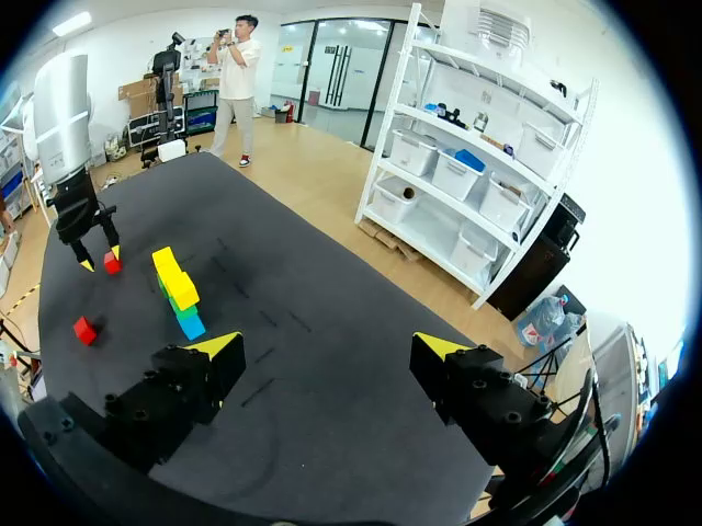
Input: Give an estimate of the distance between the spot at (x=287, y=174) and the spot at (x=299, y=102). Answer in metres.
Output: approximately 2.17 metres
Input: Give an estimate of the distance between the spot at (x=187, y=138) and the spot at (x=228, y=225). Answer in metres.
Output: approximately 3.07 metres
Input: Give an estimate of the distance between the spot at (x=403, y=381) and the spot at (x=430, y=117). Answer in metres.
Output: approximately 1.36 metres
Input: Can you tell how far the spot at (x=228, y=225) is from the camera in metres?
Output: approximately 0.45 metres
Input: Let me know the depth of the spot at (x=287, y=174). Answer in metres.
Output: approximately 2.12 metres
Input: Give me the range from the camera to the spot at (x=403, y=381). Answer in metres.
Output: approximately 0.29 metres
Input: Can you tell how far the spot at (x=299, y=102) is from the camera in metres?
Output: approximately 3.29 metres
